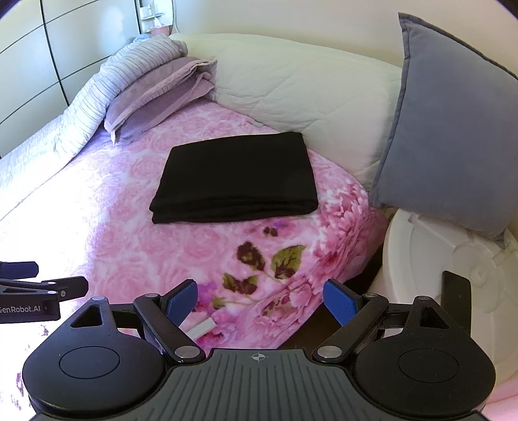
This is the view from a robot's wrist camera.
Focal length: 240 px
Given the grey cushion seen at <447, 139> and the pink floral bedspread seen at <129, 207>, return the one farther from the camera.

the pink floral bedspread

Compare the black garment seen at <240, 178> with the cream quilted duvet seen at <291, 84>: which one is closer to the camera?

the black garment

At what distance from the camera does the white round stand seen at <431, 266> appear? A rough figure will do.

39cm

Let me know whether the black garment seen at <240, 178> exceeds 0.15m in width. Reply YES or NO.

YES

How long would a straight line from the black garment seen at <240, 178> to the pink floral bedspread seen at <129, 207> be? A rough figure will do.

29cm

